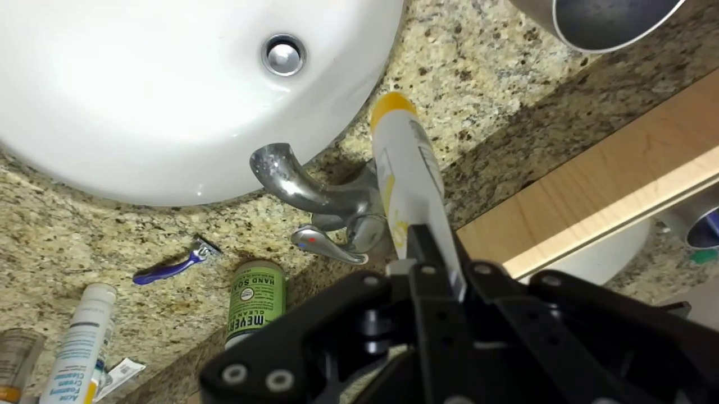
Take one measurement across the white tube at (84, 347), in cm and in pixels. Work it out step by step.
Actual size ≈ 4.1 cm
Edges: (63, 340), (98, 353)
Size in pixels = √((98 − 63)² + (353 − 340)²) = 37 px
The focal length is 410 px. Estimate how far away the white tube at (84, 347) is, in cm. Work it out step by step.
Depth = focal length × actual size ÷ size in pixels = 410 × 4.1 ÷ 37 = 45.4 cm
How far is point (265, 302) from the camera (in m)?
0.48
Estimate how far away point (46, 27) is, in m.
0.33
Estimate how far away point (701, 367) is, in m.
0.09
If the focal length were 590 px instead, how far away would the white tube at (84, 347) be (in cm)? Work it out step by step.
Depth = focal length × actual size ÷ size in pixels = 590 × 4.1 ÷ 37 = 65.4 cm
